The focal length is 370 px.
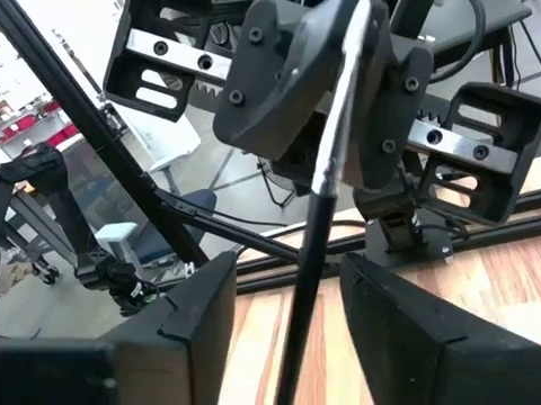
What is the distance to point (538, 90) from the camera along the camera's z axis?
229.1cm

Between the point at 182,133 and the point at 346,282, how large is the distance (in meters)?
4.162

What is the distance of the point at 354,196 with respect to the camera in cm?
52.3

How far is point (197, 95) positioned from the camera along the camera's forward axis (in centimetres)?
16.4

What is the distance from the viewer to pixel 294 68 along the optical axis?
0.319 feet

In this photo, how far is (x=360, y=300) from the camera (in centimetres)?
8.9

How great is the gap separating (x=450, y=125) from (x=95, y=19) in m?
4.249

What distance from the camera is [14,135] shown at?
473.8cm

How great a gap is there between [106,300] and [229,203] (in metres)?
1.207

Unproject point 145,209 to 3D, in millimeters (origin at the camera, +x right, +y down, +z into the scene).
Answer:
(-210, 12, 607)

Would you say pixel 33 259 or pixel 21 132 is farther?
pixel 21 132

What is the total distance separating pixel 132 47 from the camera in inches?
6.07

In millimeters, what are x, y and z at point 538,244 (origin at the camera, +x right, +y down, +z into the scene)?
(358, 57, 501)

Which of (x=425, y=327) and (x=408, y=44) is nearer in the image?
(x=425, y=327)

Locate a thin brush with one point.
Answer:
[313,231]

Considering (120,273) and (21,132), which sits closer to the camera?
(120,273)

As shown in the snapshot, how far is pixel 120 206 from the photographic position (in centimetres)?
189.9

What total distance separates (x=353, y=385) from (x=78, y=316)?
2.817 metres
